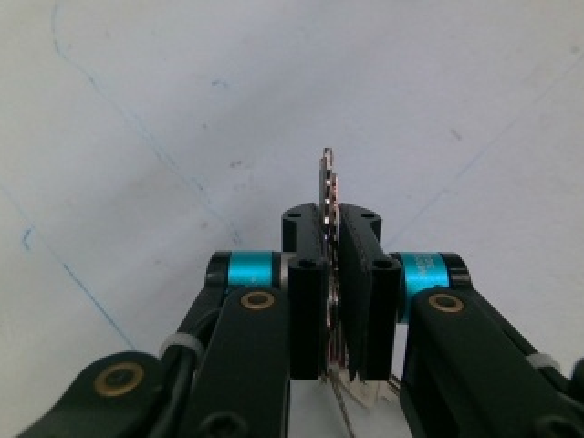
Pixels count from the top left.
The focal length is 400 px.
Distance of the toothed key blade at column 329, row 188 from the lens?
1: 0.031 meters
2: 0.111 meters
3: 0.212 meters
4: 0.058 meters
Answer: 2
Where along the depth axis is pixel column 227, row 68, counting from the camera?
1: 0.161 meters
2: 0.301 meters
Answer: 1
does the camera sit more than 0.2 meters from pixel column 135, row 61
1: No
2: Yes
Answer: 1
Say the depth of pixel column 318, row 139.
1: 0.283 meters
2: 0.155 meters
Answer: 2
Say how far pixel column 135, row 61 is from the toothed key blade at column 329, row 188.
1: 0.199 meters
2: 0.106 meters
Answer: 2
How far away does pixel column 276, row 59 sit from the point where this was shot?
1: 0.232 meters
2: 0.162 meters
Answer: 2
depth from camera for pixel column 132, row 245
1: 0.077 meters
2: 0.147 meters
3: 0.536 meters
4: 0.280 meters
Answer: 2
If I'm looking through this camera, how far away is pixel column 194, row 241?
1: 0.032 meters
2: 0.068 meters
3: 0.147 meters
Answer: 3
